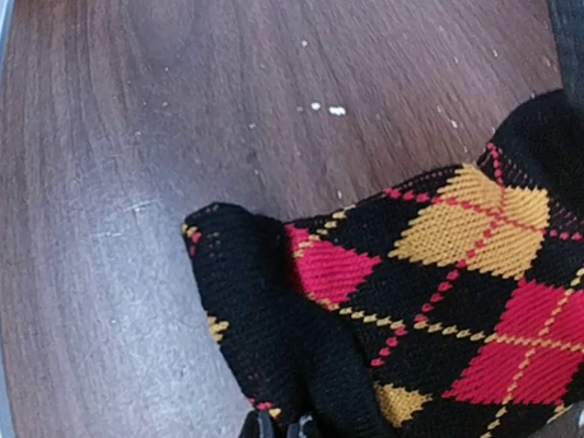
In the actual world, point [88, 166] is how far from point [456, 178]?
About 11.5 centimetres.
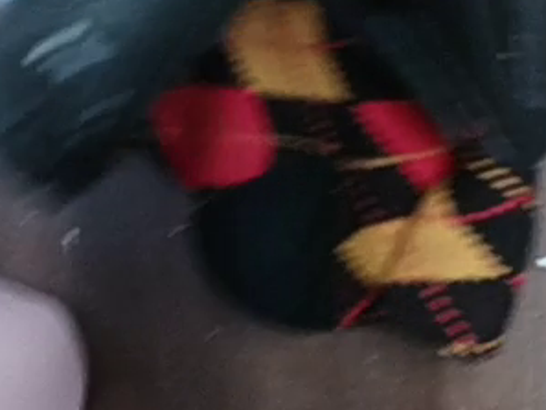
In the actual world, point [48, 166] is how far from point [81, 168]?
About 0.4 centimetres.
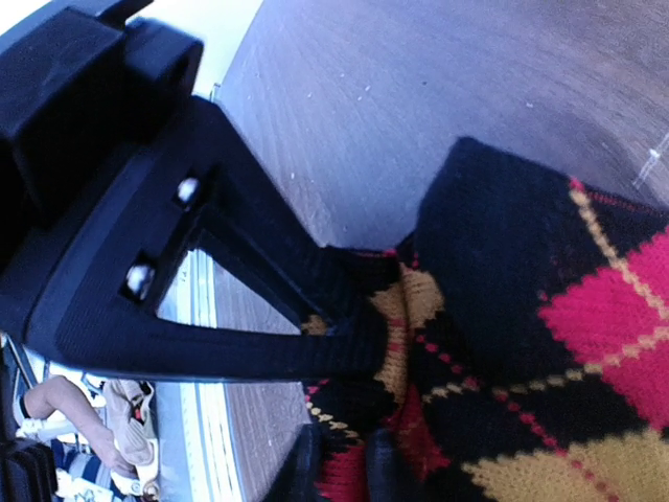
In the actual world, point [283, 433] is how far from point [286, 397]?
About 1.8 centimetres.
